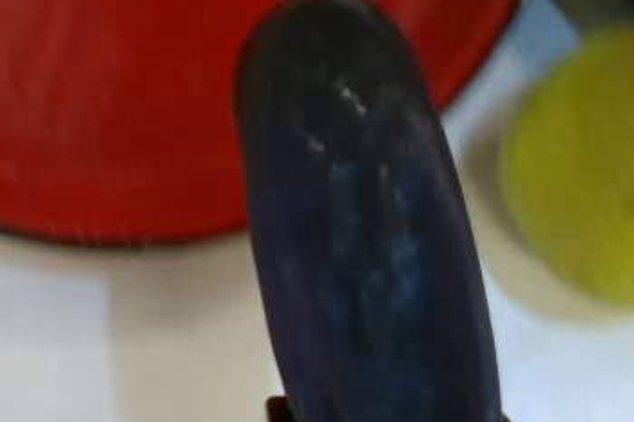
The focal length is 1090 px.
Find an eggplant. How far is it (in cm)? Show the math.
Location: (359, 225)
Edges: (272, 338), (485, 294)
Span in pixels = sqrt((485 - 272)^2 + (338 - 294)^2) = 217 px
Real span ≈ 3.1 cm
Distance = focal length * real span / span in pixels = 1090 * 3.1 / 217 = 15.6 cm
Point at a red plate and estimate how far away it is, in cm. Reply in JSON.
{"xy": [9, 17], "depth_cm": 35.1}
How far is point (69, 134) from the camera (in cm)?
34.3
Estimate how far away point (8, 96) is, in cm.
34.6
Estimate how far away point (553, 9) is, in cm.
34.4
